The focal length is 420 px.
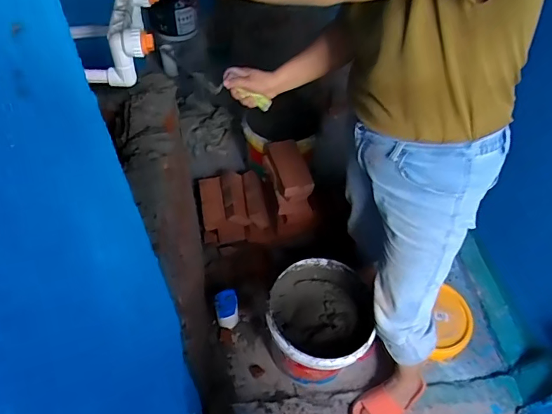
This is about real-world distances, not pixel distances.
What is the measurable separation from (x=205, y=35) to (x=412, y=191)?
2.01m

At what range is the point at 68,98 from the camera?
0.32 m

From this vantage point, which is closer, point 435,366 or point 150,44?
point 150,44

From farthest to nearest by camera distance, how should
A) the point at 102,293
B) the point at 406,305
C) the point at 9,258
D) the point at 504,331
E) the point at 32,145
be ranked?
the point at 504,331, the point at 406,305, the point at 102,293, the point at 32,145, the point at 9,258

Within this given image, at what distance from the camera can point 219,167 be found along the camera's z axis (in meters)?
1.90

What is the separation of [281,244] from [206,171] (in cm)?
50.8

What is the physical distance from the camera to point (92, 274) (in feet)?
1.14

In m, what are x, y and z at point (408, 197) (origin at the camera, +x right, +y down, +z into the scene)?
(0.256, -0.018, 0.820)

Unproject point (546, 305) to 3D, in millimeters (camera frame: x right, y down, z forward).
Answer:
(845, 309, 1331)

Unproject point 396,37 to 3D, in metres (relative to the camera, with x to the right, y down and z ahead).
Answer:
(0.174, -0.246, 0.613)

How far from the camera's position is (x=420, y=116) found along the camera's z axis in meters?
0.70

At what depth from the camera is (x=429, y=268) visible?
0.91 metres

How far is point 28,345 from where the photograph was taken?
23.4 centimetres

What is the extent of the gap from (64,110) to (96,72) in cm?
38.9

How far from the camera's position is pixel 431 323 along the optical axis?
1.05 metres

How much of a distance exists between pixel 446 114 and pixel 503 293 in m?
1.07

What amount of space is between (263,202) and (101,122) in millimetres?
1236

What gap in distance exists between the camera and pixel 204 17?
234.2cm

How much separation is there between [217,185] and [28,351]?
142.9cm

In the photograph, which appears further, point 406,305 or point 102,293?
point 406,305

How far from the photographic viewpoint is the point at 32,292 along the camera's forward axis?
0.24 meters

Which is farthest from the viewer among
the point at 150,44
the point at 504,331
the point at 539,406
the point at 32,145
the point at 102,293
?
the point at 504,331

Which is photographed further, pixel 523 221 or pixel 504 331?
pixel 504 331
